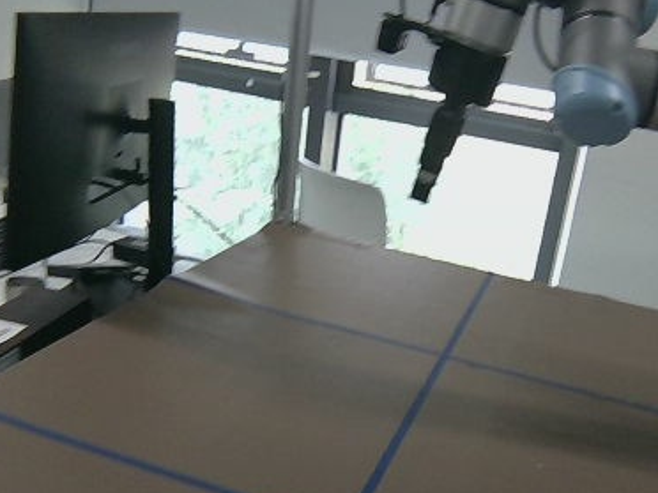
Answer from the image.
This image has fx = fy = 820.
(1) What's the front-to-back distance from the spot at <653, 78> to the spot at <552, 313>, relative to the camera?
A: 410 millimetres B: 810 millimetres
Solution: A: 410 millimetres
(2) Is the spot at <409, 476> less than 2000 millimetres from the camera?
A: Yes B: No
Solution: A: Yes
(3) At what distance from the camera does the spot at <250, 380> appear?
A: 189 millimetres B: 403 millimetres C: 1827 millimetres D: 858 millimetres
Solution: D: 858 millimetres
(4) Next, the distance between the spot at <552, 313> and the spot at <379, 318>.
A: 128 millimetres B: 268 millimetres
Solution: B: 268 millimetres
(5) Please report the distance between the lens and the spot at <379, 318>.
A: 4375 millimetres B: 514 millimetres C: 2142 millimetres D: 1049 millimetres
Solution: D: 1049 millimetres
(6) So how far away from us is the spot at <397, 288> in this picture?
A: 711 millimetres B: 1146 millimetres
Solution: B: 1146 millimetres
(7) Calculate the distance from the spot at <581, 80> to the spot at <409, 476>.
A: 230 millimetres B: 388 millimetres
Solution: B: 388 millimetres
